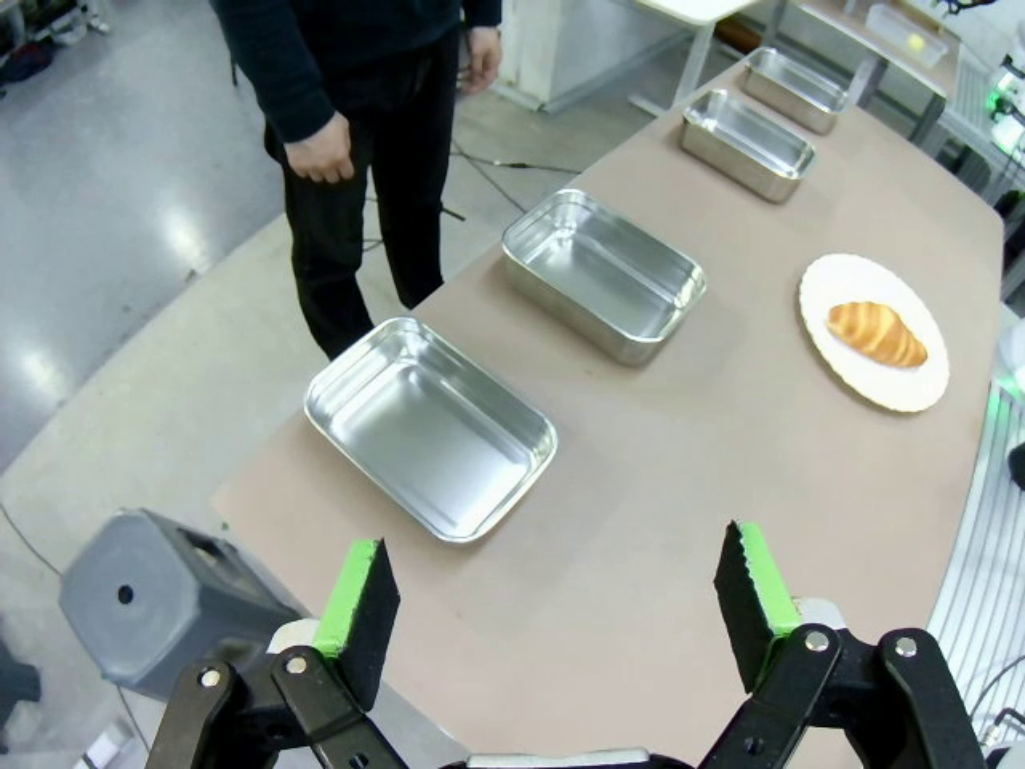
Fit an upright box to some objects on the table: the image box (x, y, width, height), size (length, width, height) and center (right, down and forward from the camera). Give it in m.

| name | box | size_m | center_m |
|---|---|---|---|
| rectangular metal tray | [304, 317, 253, 226] | [0.181, 0.124, 0.050] | [-0.068, 0.036, 0.477] |
| rectangular metal tray | [503, 189, 203, 176] | [0.187, 0.140, 0.055] | [0.084, -0.108, 0.571] |

